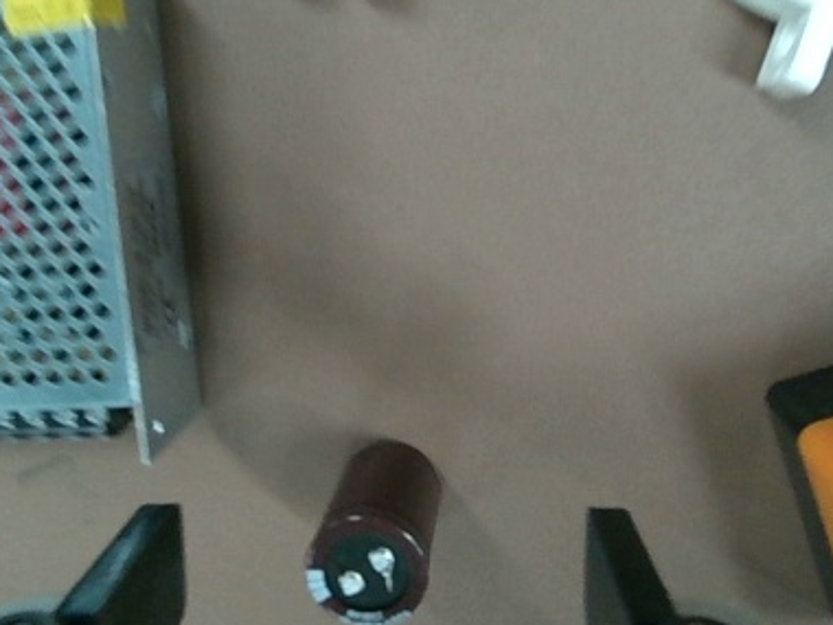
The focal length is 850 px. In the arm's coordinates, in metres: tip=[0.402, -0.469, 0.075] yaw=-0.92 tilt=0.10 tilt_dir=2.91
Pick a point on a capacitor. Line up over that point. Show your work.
Capacitor: at (375, 529)
Going straight down, the gripper lands at: (420, 426)
Gap right in the picture ≈ -0.006 m
Gap up in the picture ≈ -0.008 m
Picture right, in the arm's axes = (cos(yaw), sin(yaw)) = (cos(-0.92), sin(-0.92)) = (0.606, -0.796)
Picture up, in the arm's axes = (-sin(yaw), cos(yaw)) = (0.796, 0.606)
Move = gap right * picture right + gap up * picture up = -0.006 * (0.606, -0.796) + (-0.008) * (0.796, 0.606) = (-0.010, 0.000) m
Goal = tip + move = (0.402, -0.469) + (-0.010, 0.000) = (0.392, -0.469) m
Length of the move = sqrt((-0.010)^2 + 0.000^2) = 0.010 m
Lined up to begin with (within 0.02 m)? 0.010 < 0.02, so yes
